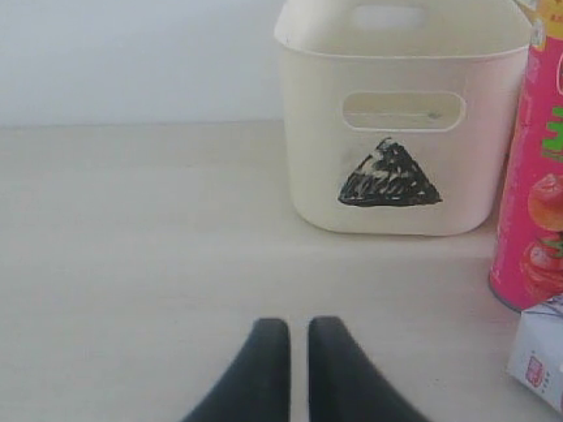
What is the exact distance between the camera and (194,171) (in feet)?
2.00

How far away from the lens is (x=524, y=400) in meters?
0.35

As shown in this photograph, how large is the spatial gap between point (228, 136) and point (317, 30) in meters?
0.14

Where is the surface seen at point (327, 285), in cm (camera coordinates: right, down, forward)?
(3.2, 5.3, 44.8)

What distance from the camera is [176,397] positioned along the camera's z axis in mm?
366

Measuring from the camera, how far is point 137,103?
703 mm

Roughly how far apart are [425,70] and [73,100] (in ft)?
1.41

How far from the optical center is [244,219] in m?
0.53

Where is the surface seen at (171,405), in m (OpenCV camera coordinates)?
(-0.062, 0.109, 0.362)

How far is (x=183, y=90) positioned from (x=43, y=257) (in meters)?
0.27

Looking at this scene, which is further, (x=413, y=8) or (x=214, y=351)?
(x=413, y=8)

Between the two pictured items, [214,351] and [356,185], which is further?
[356,185]

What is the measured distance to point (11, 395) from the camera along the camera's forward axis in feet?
1.23

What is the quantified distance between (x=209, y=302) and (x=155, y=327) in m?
0.04

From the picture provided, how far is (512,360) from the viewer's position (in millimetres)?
357

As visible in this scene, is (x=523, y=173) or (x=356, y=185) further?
(x=356, y=185)

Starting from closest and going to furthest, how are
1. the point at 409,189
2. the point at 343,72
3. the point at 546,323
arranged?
the point at 546,323 < the point at 343,72 < the point at 409,189

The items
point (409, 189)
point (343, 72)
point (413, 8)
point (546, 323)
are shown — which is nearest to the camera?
point (546, 323)

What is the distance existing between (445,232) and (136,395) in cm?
25.7

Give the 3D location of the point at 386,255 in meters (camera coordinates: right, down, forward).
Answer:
(0.079, 0.034, 0.477)

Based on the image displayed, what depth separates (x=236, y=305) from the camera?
0.43 meters

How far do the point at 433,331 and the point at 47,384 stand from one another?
23.5 centimetres

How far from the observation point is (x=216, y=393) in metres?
0.09
